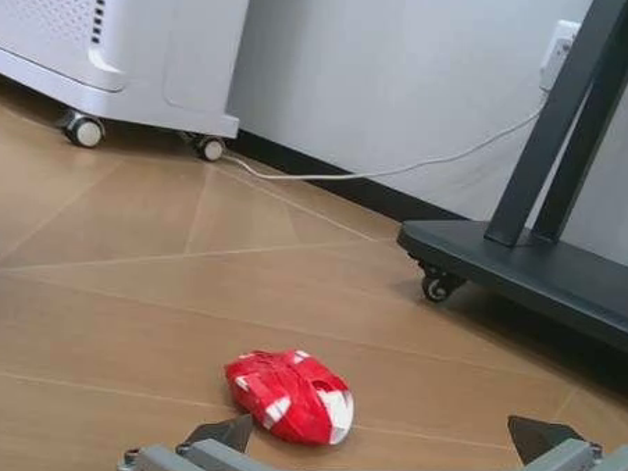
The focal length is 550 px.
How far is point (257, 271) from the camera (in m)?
0.607
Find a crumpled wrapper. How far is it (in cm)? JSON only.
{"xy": [289, 396], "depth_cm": 32.2}
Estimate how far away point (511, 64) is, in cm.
98.6
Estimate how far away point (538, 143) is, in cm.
69.3
